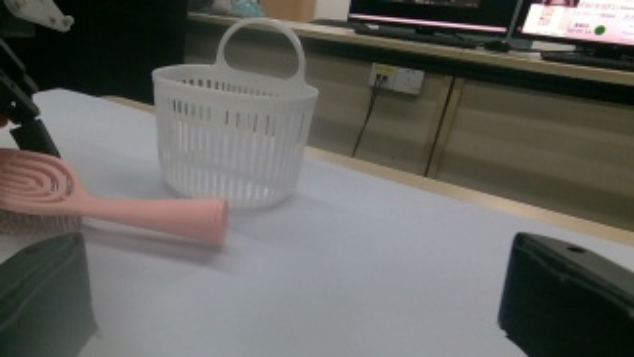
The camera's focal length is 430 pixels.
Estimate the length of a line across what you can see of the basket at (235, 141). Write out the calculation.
Physical size ≈ 12.8 cm
Edges: (157, 120), (315, 108)
Size in the image = √((315 − 157)² + (120 − 108)²) = 158 px
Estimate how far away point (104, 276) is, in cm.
25.8
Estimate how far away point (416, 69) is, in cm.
135.3
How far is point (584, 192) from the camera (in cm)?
129.7
